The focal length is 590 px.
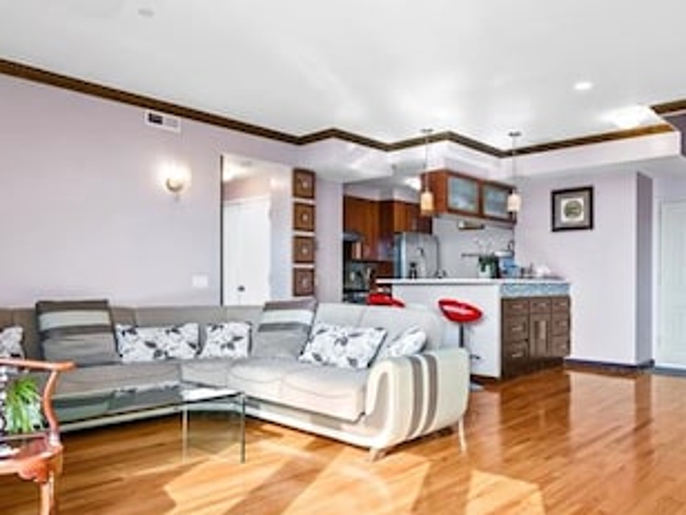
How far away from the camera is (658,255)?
748cm

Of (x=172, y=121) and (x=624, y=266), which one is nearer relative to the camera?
(x=172, y=121)

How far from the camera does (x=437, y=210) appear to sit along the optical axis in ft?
22.0

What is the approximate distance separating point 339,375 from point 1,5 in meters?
3.06

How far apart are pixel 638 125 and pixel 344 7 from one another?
396cm

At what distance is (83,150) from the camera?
5038 mm

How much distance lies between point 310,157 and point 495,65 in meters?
2.64

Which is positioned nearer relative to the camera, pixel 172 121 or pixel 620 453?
pixel 620 453

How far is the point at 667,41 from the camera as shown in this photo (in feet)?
13.3

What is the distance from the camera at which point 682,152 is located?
600 cm

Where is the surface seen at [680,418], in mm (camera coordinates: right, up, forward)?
(2696, -1289, 4574)

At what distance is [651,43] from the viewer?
4.10 meters

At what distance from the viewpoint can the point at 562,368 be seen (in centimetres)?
719

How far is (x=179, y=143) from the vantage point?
5703mm

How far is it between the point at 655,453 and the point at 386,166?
14.1 feet

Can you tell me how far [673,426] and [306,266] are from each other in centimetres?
388

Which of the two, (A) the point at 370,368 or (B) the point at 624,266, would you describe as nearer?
(A) the point at 370,368

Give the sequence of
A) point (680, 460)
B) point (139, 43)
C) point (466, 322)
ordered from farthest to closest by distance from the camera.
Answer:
point (466, 322)
point (139, 43)
point (680, 460)

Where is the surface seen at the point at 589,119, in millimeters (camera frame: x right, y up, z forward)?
(2472, 1362, 5964)

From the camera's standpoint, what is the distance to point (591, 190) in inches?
291

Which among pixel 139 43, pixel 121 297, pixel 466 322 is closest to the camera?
pixel 139 43

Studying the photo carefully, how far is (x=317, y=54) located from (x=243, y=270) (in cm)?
355

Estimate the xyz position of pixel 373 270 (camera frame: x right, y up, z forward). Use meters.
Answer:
(0.46, -0.22, 8.73)
